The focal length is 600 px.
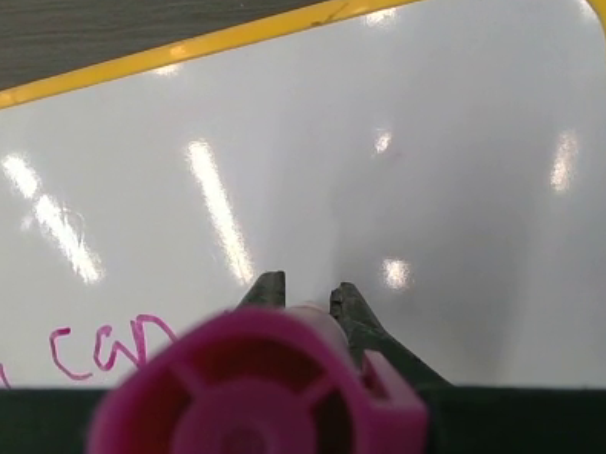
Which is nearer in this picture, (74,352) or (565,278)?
(565,278)

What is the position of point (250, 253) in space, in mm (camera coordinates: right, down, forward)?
(-16, 8, 191)

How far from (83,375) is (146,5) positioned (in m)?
0.307

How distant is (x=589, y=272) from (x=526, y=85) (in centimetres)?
5.3

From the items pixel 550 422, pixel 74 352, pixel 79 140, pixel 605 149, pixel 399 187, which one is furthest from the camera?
pixel 74 352

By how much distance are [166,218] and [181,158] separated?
2.2 cm

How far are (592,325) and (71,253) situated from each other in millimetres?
171

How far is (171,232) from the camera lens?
19.8cm

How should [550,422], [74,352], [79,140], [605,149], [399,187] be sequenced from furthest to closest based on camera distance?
1. [74,352]
2. [79,140]
3. [399,187]
4. [605,149]
5. [550,422]

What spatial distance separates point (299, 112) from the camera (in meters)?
0.170

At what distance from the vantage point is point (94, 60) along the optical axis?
17.72 inches

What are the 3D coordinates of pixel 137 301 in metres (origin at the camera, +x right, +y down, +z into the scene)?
(-0.058, 0.026, 0.212)

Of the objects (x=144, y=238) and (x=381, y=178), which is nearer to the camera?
(x=381, y=178)

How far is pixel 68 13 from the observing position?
0.476 m

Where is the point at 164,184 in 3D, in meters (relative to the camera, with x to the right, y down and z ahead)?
(-0.044, -0.013, 0.193)

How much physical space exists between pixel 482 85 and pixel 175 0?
13.22 inches

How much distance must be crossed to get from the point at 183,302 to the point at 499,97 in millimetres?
121

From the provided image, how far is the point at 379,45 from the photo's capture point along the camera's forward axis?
0.515ft

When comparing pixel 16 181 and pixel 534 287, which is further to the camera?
pixel 16 181

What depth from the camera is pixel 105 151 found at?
0.195m

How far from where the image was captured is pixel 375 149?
0.167m

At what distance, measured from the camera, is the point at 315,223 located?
18.0 centimetres

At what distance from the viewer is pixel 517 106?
0.151 metres
